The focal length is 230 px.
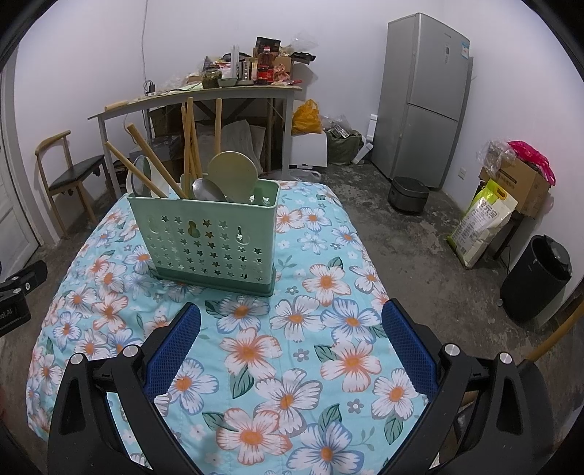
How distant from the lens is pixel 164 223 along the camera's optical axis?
0.768 feet

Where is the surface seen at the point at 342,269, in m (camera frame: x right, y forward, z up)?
(0.079, 0.331, -0.042)

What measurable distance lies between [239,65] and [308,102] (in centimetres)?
85.8

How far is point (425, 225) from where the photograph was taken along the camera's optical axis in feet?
4.47

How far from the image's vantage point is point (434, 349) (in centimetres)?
6.2

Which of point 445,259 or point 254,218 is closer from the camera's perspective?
point 254,218

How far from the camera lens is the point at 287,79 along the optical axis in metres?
1.42

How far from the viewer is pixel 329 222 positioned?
0.42 meters

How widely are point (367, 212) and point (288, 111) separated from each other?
32.98 inches

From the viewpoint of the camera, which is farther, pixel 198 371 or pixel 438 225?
pixel 438 225

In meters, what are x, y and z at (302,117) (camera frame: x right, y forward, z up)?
(0.109, 1.682, 1.041)

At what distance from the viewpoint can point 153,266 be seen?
0.31 metres

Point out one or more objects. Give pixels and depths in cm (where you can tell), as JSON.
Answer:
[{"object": "black bin", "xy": [537, 277]}, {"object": "holder", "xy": [207, 240], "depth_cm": 24.7}, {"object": "round paddle", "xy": [233, 171], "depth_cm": 23.1}, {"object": "metal spoon", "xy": [207, 190], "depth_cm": 22.7}, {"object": "fridge", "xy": [423, 98], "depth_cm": 128.5}, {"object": "rice cooker", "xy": [407, 195], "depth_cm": 134.7}]

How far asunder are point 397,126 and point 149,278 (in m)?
1.99

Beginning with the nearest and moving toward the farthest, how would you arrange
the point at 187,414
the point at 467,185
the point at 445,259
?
the point at 187,414 → the point at 445,259 → the point at 467,185

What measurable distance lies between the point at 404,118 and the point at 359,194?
2.539ft

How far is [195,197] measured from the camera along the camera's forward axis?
8.45 inches

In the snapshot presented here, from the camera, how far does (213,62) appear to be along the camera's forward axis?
133.6cm
